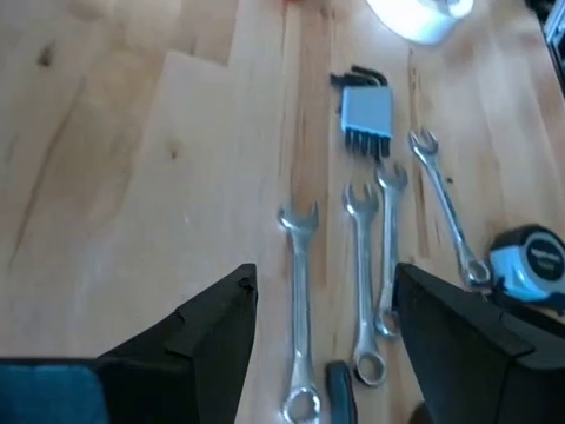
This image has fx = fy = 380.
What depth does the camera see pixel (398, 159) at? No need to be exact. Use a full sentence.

Pixel (398, 159) has a depth from the camera of 32 centimetres.

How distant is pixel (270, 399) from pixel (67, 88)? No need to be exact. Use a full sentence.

distance from pixel (67, 88) to pixel (270, 399) is roughly 23 centimetres

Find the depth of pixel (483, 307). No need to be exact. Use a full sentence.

Pixel (483, 307) sits 8 centimetres from the camera.

